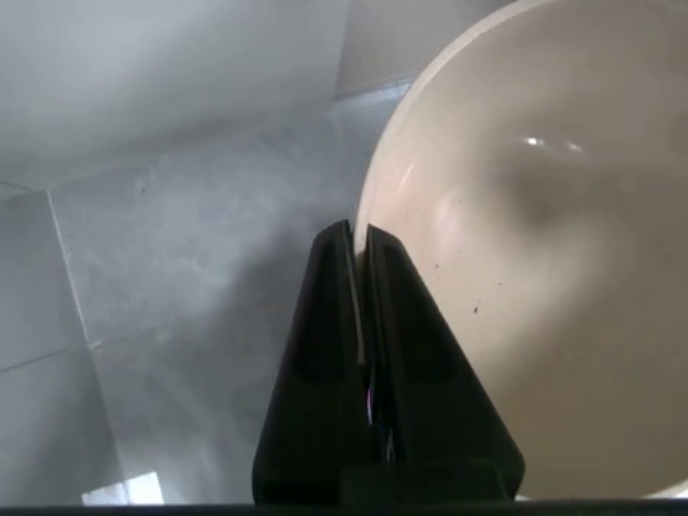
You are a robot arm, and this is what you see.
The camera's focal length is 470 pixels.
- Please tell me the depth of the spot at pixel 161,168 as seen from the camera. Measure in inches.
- 26.3 inches
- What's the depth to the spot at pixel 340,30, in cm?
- 39.9 centimetres
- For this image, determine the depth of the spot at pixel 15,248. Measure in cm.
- 55.3 centimetres
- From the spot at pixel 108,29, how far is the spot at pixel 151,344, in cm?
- 48.5 centimetres
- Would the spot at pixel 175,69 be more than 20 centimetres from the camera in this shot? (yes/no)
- yes
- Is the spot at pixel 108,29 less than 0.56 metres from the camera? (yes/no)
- yes
